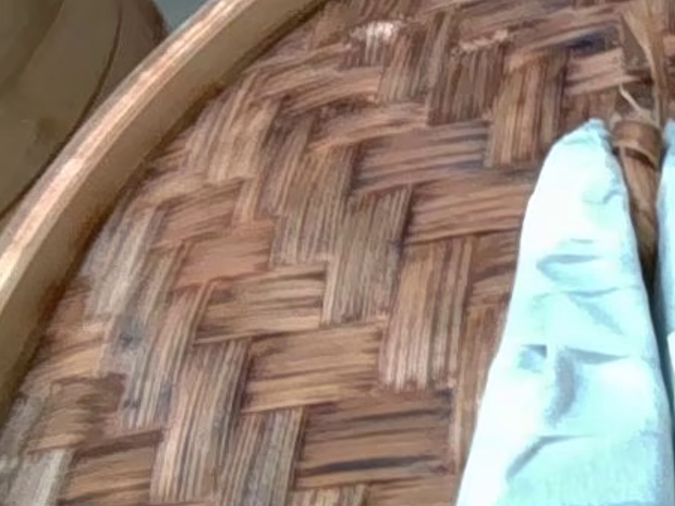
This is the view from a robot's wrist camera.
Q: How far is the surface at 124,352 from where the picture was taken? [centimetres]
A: 19.6
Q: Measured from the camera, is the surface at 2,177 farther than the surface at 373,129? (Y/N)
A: Y
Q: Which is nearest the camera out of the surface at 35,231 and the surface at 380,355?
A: surface at 380,355
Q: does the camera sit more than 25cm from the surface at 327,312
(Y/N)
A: N
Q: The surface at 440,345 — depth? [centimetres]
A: 16.1
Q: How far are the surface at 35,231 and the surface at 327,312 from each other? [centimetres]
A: 7.3
